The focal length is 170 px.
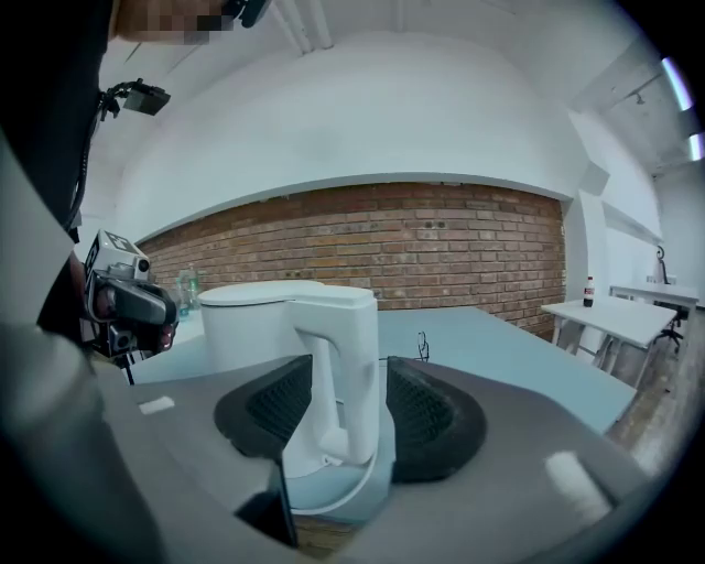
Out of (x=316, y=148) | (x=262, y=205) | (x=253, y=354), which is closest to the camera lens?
(x=253, y=354)

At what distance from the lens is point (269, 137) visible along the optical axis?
745 mm

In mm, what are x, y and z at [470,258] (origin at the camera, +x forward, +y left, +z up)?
(776, -638, 97)

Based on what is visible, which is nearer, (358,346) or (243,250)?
(358,346)

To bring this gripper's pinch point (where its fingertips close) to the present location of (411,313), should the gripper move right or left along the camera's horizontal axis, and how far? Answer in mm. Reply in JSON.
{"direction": "right", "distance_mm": 295}

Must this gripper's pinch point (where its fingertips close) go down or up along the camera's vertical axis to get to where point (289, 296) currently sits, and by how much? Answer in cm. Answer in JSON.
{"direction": "up", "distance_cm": 3.9}

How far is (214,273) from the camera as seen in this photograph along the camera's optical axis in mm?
987

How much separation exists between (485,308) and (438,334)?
530 millimetres

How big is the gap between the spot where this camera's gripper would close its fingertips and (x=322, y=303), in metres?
0.038

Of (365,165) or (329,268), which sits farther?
(329,268)

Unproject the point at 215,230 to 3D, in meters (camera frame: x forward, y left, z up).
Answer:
(0.968, 0.971, 0.326)

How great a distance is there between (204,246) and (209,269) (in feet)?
0.615

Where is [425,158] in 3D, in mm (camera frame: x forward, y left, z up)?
(659, -356, 568)

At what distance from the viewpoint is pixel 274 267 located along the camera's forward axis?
92.0 cm

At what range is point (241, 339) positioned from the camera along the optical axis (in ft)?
0.344

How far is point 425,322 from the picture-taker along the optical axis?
628 millimetres

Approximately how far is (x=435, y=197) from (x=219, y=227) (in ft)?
4.545

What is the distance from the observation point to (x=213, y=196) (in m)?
0.816

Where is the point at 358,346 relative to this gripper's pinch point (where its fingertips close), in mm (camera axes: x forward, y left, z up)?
(2, -12, 5)

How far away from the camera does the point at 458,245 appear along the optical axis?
0.782 metres

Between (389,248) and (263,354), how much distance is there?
79.7 centimetres

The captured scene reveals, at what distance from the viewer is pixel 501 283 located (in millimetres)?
754

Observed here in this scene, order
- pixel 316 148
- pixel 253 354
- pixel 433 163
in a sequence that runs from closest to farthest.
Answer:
pixel 253 354 → pixel 433 163 → pixel 316 148

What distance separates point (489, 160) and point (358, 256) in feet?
2.889

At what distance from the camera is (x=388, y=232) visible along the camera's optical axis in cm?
83.0

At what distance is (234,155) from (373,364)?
130.4 cm

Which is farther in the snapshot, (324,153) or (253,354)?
(324,153)
